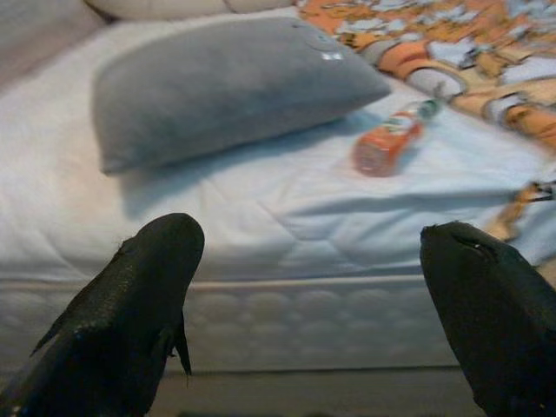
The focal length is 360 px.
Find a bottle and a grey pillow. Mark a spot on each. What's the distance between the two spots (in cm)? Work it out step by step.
Bottle: at (377, 151), depth ≈ 45.5 cm
Grey pillow: at (205, 90), depth ≈ 44.8 cm
Offset across the image ≈ 22.9 cm
Depth offset = 45.5 - 44.8 = 0.7 cm
Total distance = √(offset across the image² + depth offset²) = √(22.9² + 0.7²) = 22.9 cm
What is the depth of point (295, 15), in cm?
118.8
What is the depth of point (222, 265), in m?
0.46
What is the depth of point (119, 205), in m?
0.48
